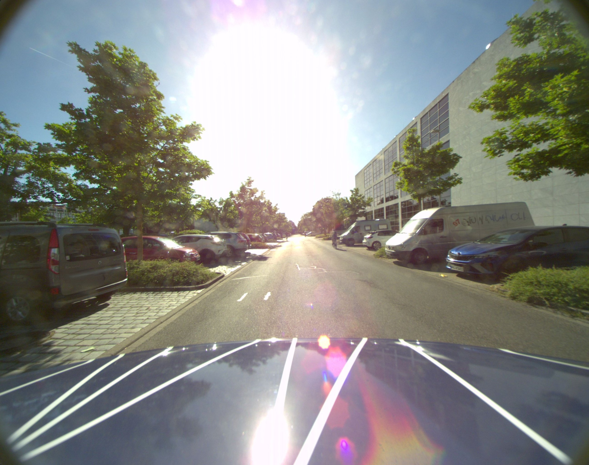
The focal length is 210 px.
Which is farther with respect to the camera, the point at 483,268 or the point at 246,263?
the point at 246,263

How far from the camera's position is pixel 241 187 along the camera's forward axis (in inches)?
797

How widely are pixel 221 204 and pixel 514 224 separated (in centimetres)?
3904

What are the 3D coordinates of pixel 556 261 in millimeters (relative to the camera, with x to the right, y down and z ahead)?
(6810, 687, 5402)

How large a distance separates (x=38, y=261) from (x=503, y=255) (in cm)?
1010

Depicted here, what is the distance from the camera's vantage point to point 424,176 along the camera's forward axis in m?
11.0

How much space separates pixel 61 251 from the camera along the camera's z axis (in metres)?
3.87

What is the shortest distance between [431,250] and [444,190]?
4545 mm

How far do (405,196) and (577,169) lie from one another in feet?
87.0

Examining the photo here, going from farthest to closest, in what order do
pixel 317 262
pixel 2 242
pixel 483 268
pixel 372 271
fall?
pixel 317 262
pixel 372 271
pixel 483 268
pixel 2 242

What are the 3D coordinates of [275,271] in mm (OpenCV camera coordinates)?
(-895, 1577, 8944)

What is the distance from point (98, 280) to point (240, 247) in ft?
29.2

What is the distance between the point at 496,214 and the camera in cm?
856

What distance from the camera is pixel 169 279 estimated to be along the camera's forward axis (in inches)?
245

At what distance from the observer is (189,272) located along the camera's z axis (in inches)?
262

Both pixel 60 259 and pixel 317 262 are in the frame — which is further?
pixel 317 262

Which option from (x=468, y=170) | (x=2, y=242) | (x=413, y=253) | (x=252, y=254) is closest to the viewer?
(x=2, y=242)

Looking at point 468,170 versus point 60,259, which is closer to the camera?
point 60,259

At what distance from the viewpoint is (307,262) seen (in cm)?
1046

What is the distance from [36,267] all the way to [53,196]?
939 cm

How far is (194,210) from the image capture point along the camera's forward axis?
25029 millimetres

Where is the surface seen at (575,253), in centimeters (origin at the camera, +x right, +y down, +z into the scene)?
(732, 49, 540)

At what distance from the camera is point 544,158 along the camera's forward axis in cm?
496
